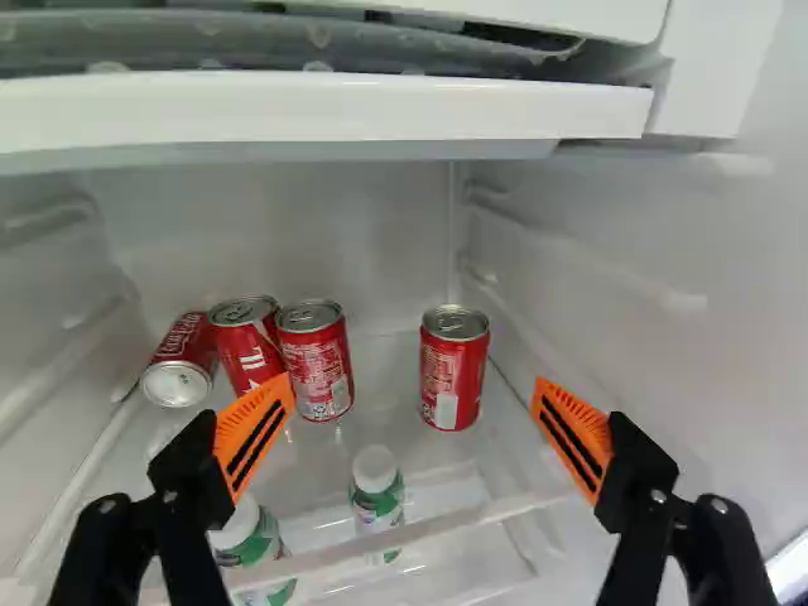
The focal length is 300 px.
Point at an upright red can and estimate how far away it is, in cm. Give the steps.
Location: (456, 369)
Edges: (454, 304), (454, 431)
Size in the image = 431 − 304 = 127 px
Actual size ≈ 11.1 cm
Distance from the camera = focal length × actual size ÷ size in the image = 300 × 11.1 ÷ 127 = 26.2 cm
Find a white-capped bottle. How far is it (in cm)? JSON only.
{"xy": [378, 495], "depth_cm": 27.4}
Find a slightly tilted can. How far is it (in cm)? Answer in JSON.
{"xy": [248, 346], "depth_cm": 25.1}
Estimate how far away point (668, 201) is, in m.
0.148
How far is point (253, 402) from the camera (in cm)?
14.4
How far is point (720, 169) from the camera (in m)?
0.125
